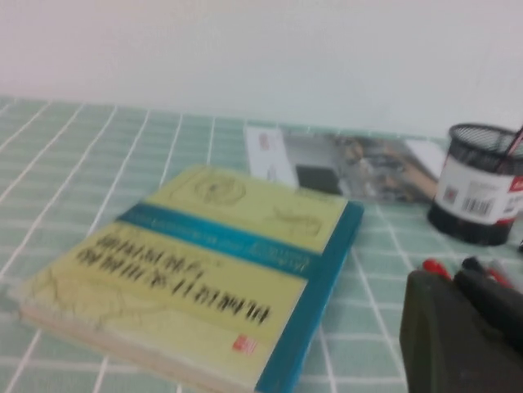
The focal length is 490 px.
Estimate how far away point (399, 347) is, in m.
0.336
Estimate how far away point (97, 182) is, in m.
0.503
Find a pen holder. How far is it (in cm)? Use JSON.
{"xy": [478, 184], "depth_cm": 44.2}
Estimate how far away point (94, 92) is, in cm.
72.1
